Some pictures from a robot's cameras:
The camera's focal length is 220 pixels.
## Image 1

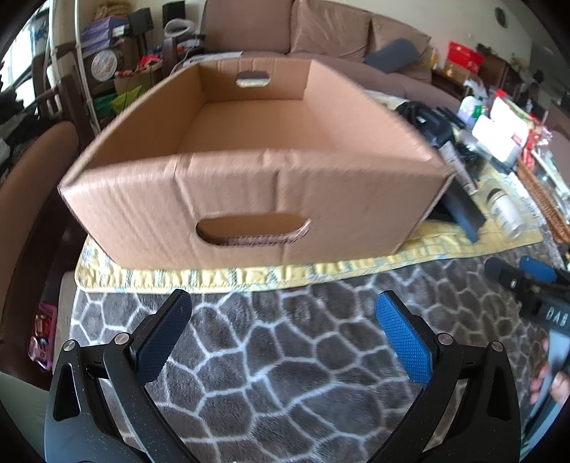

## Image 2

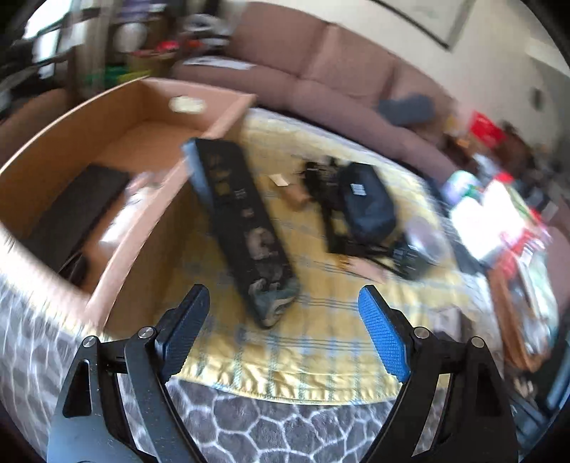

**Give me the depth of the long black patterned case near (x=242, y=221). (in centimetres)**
16.7 cm

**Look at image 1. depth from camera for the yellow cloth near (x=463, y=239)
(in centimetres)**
18.8 cm

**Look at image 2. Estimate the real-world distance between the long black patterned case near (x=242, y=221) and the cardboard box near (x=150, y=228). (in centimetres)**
7.4 cm

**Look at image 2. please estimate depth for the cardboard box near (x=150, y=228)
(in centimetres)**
10.6 cm

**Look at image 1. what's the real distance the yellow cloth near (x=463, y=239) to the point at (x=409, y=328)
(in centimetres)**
19.7 cm

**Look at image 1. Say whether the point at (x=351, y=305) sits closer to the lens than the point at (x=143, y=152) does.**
yes

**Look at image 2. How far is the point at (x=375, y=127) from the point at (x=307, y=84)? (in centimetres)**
42.2 cm

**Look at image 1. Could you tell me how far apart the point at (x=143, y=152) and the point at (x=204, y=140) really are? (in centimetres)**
10.6 cm

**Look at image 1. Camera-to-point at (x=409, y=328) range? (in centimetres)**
7.1 cm

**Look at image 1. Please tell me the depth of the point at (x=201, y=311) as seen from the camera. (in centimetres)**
13.3 cm

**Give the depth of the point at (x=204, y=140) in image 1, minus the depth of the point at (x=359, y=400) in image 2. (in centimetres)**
11.0 cm

